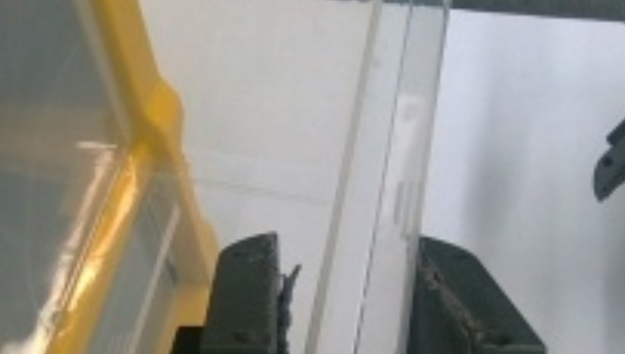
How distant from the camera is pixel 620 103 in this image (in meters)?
0.37

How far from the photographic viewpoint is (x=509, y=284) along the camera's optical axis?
0.30 metres

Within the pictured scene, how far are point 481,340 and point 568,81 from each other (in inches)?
13.00

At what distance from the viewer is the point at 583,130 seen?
0.36 metres

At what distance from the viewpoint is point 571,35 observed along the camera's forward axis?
1.294 feet

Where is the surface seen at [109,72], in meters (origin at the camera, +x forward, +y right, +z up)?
(0.183, -0.055, 0.028)

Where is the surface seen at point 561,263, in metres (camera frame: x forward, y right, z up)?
(0.312, 0.115, -0.040)

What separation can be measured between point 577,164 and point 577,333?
0.09 metres

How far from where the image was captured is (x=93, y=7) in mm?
167

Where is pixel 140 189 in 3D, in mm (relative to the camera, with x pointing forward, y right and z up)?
(204, -53, -4)

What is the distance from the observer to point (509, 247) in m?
0.32

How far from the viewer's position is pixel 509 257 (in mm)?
313

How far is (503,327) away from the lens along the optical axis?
0.08m

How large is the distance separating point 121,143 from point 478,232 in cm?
18.6

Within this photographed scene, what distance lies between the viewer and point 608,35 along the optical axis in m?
0.39
